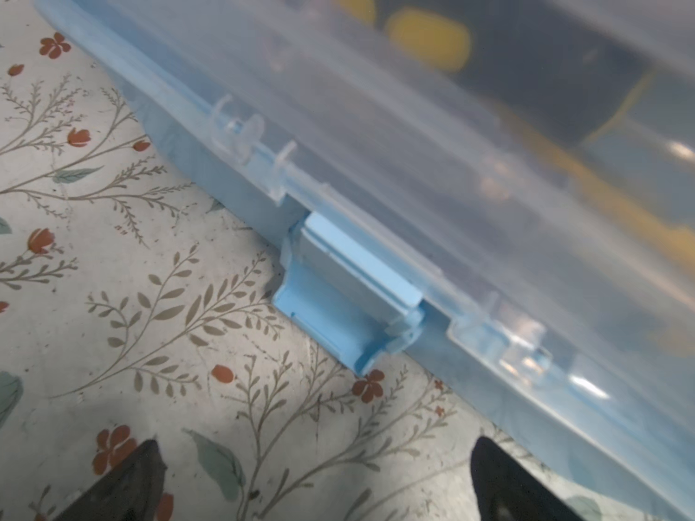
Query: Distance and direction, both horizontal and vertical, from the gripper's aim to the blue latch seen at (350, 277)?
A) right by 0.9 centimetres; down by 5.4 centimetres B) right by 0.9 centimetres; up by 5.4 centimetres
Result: B
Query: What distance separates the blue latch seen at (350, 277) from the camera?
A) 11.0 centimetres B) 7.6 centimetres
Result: B
